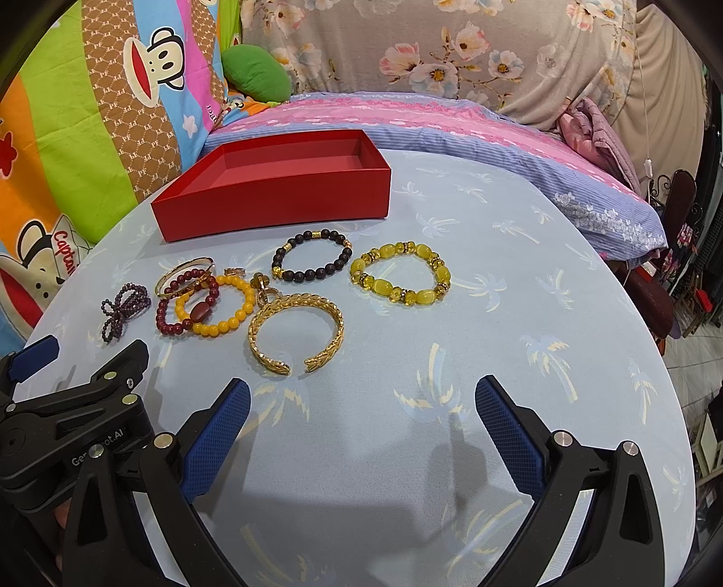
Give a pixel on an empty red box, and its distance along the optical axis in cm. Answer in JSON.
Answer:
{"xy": [275, 203], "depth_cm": 23.6}

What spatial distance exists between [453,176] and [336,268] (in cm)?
27.2

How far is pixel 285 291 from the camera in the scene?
7.73 inches

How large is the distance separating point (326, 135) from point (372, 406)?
0.420 m

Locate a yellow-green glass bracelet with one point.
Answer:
[398,294]

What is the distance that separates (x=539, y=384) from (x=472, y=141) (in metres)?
0.519

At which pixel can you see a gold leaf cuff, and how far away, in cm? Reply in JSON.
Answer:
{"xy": [270, 356], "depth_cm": 15.7}

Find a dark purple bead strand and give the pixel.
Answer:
(121, 309)

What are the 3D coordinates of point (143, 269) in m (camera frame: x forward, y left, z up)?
(0.215, 0.220, 0.034)

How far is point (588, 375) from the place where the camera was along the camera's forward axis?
142 millimetres

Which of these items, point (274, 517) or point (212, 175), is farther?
point (212, 175)

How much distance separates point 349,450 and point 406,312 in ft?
0.316

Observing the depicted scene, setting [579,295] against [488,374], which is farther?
[579,295]

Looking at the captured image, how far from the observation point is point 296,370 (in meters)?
0.151

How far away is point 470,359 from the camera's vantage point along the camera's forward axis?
0.515 feet

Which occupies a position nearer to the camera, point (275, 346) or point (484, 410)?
point (484, 410)

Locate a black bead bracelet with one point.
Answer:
[307,275]

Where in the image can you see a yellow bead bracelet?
[235,323]

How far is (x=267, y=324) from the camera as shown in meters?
0.174

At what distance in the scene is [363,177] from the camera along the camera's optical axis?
22.8 centimetres

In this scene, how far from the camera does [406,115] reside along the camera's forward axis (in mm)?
644

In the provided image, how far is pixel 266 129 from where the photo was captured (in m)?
0.496

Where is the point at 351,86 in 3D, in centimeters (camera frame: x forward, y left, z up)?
(100.0, 5.1, 99.3)
